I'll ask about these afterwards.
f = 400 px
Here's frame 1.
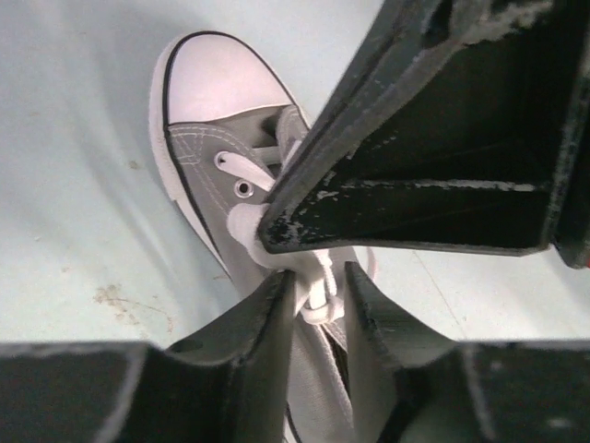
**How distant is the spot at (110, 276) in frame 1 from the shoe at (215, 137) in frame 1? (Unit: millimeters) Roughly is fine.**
90

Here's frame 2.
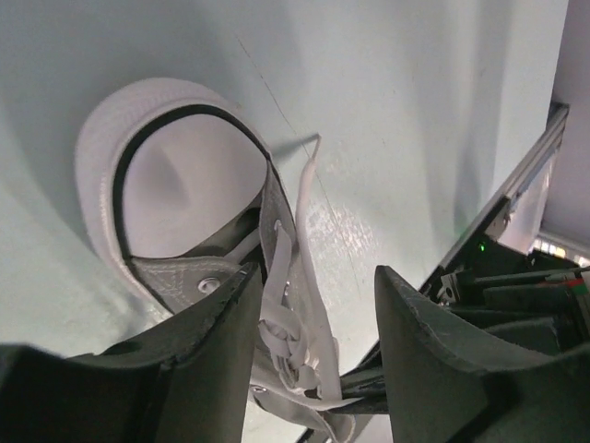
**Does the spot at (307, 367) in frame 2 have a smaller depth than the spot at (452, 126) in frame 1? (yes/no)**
No

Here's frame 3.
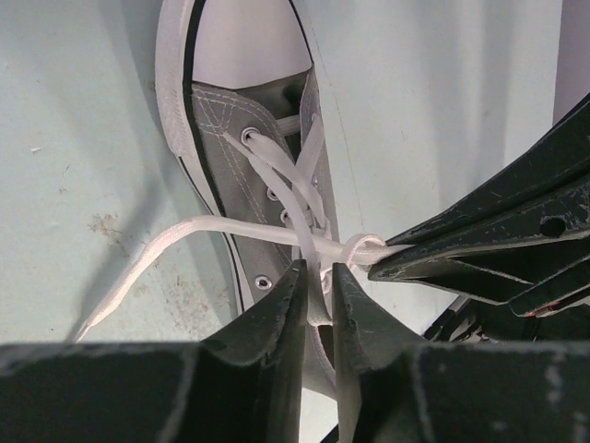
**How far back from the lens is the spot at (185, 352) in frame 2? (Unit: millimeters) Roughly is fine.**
70

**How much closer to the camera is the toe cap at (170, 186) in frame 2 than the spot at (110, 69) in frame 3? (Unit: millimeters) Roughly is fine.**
33

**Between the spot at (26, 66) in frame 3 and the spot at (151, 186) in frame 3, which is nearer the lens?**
spot at (26, 66) in frame 3

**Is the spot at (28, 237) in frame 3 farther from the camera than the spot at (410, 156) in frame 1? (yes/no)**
Yes

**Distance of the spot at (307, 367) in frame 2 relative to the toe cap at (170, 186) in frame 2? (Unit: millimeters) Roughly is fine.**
120

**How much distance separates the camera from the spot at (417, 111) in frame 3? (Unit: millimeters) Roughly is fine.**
342

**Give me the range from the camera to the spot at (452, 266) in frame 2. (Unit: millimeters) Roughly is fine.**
504

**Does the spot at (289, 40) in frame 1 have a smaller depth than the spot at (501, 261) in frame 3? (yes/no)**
No

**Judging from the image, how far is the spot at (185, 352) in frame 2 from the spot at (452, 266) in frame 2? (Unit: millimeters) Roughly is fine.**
490

